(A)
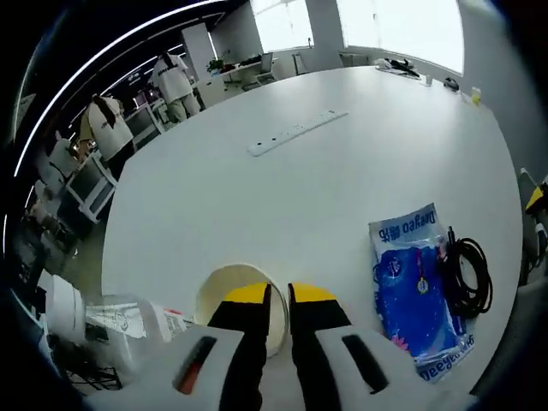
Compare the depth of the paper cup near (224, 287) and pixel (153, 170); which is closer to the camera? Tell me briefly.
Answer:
The paper cup near (224, 287) is closer to the camera.
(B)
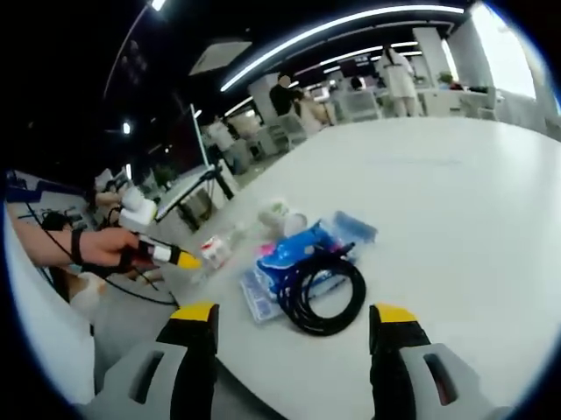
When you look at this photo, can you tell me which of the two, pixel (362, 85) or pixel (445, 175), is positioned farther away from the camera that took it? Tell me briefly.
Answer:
Pixel (362, 85).
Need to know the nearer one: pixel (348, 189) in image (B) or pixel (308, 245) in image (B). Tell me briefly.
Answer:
That would be pixel (308, 245) in image (B).
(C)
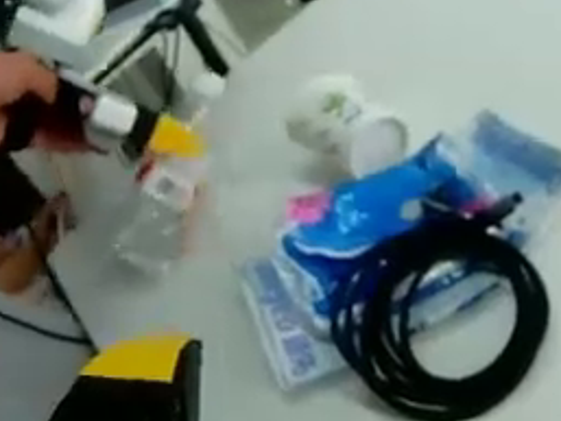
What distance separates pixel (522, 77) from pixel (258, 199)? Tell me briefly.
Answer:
About 0.251 m apart.
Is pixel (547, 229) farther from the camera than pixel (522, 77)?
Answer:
no
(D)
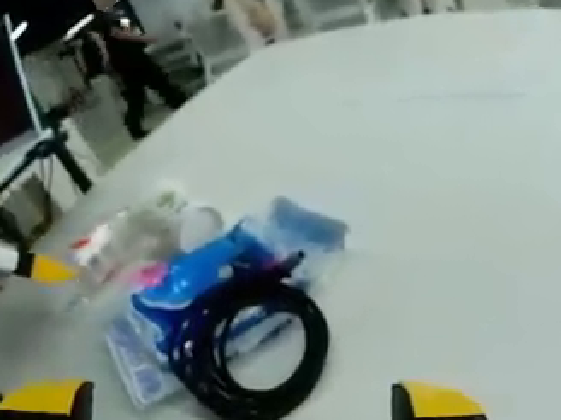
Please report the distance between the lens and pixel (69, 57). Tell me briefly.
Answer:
3.768 m or so.
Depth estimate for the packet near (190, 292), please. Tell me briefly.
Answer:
About 0.291 m from the camera.
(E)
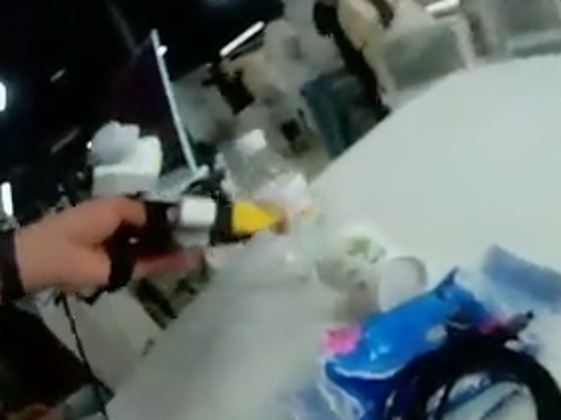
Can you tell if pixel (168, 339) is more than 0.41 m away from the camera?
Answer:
yes
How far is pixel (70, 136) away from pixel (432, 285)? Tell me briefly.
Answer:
4.760 m or so.
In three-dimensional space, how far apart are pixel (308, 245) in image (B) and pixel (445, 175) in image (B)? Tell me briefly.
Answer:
It comes to 0.345 m.
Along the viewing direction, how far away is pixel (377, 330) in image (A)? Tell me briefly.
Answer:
Maybe 0.130 m.
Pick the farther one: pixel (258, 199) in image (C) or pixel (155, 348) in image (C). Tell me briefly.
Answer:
Pixel (258, 199) in image (C) is deeper.
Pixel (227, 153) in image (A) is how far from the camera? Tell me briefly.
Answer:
Its depth is about 0.389 m.
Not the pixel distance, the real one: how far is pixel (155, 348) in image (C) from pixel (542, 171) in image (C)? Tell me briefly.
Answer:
Looks like 0.228 m.
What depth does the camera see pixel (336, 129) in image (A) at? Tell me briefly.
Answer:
It's roughly 0.371 m from the lens.
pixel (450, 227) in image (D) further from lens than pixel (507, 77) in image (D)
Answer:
no
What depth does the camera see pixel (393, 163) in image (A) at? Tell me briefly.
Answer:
It's 0.271 m away.
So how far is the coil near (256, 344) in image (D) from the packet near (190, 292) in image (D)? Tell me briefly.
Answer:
Somewhere around 0.081 m.
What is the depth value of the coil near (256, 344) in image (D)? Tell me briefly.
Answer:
The depth is 0.240 m.
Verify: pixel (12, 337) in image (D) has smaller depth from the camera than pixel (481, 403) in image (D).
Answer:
no
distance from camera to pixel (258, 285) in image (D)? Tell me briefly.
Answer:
I'd say 0.258 m.
